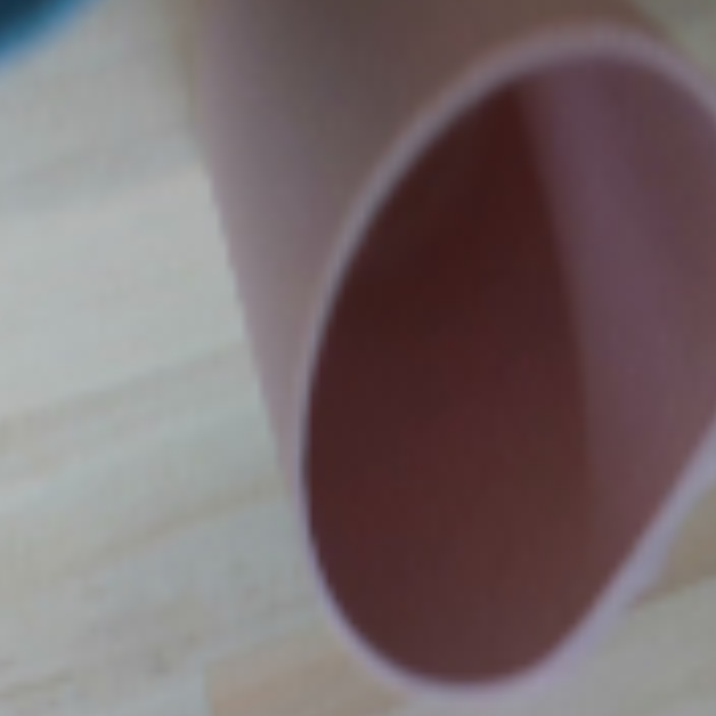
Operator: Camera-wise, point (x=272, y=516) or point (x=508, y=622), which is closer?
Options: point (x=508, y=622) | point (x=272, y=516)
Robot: point (x=508, y=622)
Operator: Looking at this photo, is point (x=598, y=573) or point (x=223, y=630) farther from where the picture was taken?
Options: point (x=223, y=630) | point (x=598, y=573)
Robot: point (x=223, y=630)
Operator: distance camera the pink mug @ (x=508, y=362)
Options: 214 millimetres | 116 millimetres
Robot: 214 millimetres
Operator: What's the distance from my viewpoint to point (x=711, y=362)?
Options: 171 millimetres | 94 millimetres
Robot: 171 millimetres
